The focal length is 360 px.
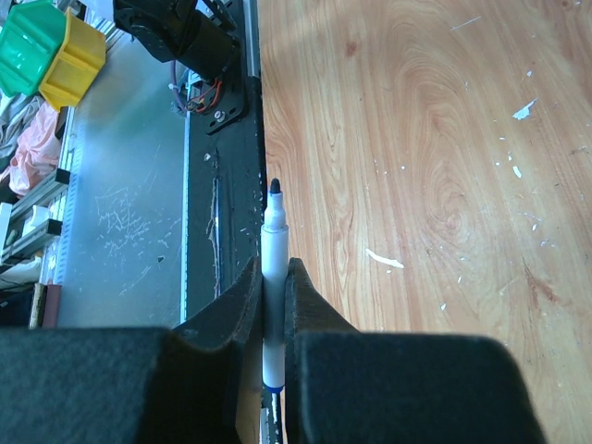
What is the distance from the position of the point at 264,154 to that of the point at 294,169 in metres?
0.058

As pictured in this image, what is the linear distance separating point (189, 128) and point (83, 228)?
0.297 metres

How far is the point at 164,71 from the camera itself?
0.581m

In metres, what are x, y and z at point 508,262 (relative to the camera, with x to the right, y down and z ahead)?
(0.134, 0.027, 0.223)

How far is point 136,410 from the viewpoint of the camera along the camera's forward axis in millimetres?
30

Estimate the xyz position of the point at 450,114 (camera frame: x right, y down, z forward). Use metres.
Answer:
(0.118, -0.080, 0.270)

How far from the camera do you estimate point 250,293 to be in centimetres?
10.3

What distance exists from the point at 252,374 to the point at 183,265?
14.36 inches

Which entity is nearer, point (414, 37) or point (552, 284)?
point (552, 284)

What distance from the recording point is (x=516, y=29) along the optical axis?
0.255 m

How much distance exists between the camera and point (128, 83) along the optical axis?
0.663 metres

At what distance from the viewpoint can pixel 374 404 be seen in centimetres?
3.0

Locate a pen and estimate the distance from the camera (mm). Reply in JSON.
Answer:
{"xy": [274, 243], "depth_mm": 116}

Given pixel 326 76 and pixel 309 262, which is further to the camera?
pixel 326 76

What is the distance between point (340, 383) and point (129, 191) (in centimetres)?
58.5

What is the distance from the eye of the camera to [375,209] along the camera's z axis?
11.40 inches

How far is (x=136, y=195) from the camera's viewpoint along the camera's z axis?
53.4cm

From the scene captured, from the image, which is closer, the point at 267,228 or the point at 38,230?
the point at 267,228
